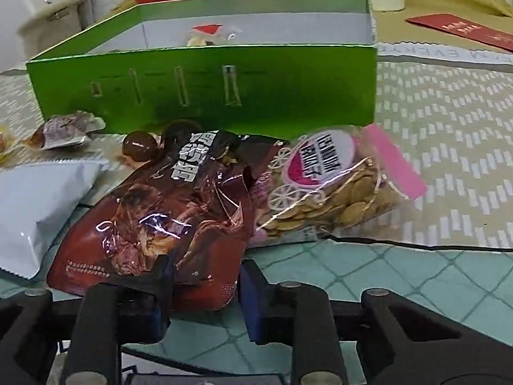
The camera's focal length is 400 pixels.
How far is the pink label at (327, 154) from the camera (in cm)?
20.0
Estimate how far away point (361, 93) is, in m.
0.230
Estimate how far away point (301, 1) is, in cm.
40.1
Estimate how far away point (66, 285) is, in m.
0.159
